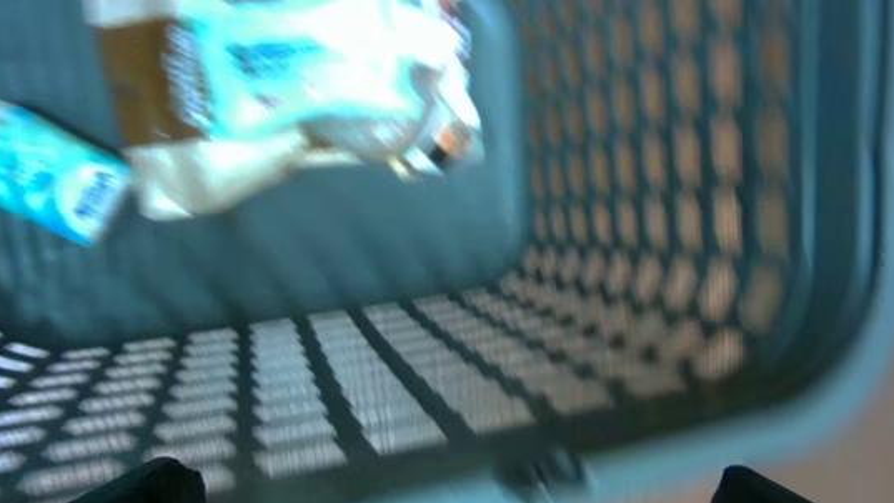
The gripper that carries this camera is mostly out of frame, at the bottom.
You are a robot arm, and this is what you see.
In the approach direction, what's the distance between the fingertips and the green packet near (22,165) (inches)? 8.6 inches
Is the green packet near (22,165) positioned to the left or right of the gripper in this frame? left
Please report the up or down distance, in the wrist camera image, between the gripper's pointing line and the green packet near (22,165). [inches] 0.4 inches up
